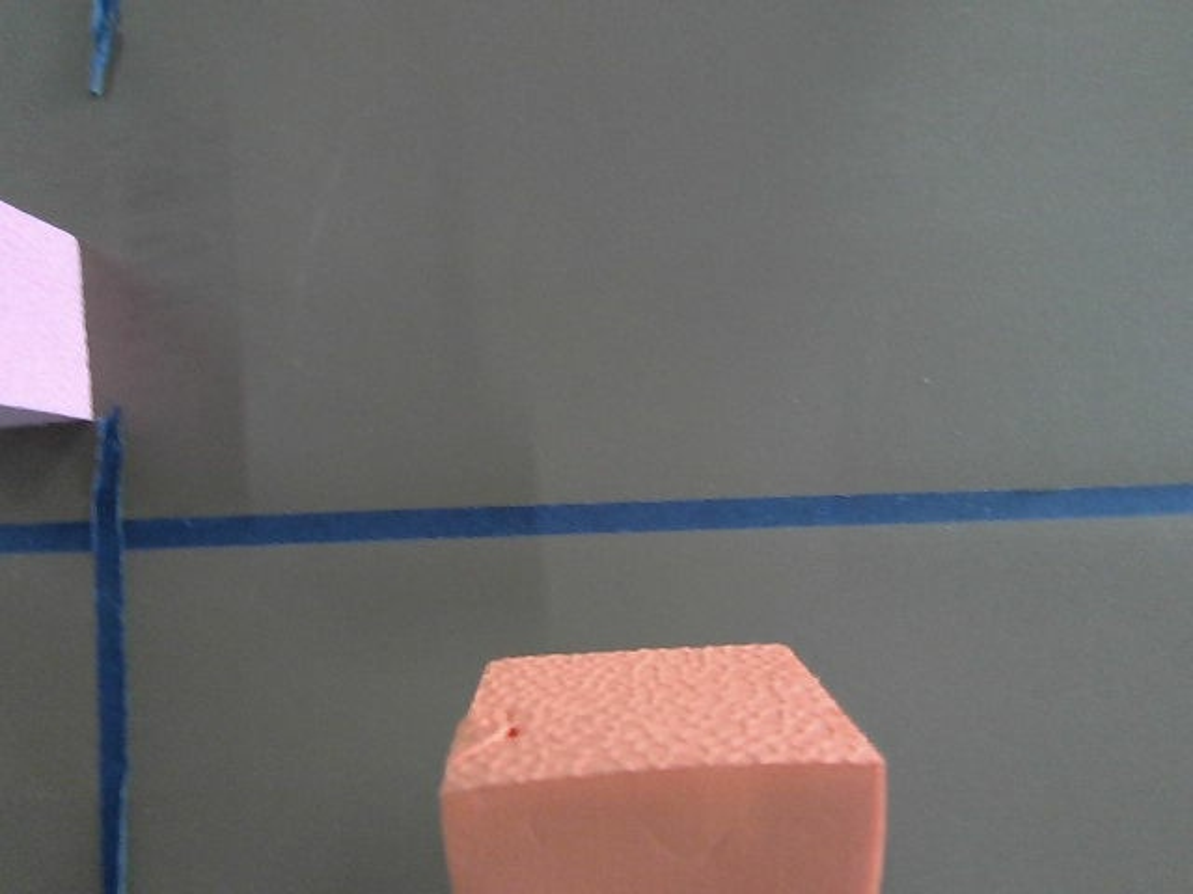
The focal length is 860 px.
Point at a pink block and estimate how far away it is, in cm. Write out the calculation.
Location: (653, 772)
Endpoints: (446, 769), (884, 769)
Size in pixels = 884 - 446 = 438 px
True size ≈ 5.8 cm
Distance from the camera = focal length · true size / size in pixels = 860 · 5.8 / 438 = 11.4 cm
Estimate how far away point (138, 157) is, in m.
0.291
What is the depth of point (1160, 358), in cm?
28.5
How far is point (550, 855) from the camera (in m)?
0.113
